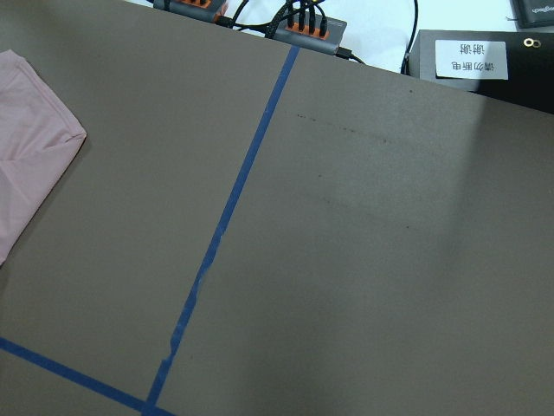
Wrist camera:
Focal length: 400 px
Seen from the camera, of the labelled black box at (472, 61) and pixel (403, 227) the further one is the labelled black box at (472, 61).
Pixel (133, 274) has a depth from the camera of 0.404 metres.
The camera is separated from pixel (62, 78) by 0.466 metres.
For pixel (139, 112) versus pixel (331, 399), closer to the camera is pixel (331, 399).
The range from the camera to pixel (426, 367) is 0.362 metres.
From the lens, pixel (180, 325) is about 0.388 metres away.
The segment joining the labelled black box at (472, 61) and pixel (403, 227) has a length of 0.225 metres.
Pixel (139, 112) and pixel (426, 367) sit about 0.391 metres from each other.
